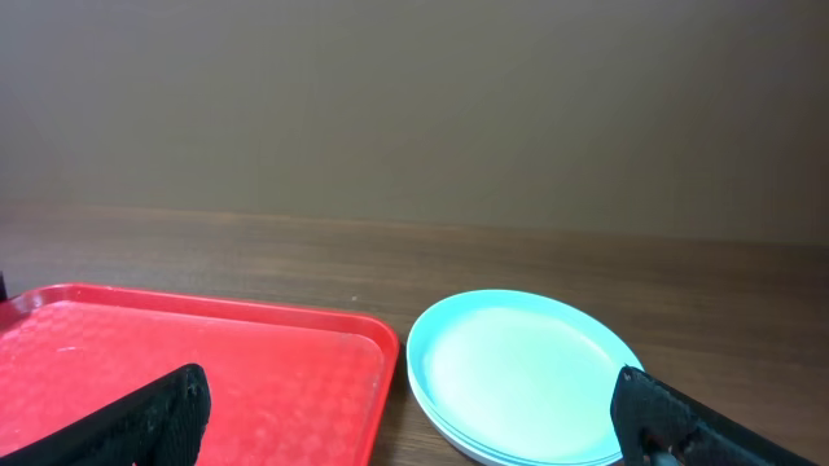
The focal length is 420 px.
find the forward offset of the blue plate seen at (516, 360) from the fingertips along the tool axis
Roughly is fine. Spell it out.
two hundred eight millimetres
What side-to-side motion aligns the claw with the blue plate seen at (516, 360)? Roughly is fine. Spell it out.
right eighty-eight millimetres
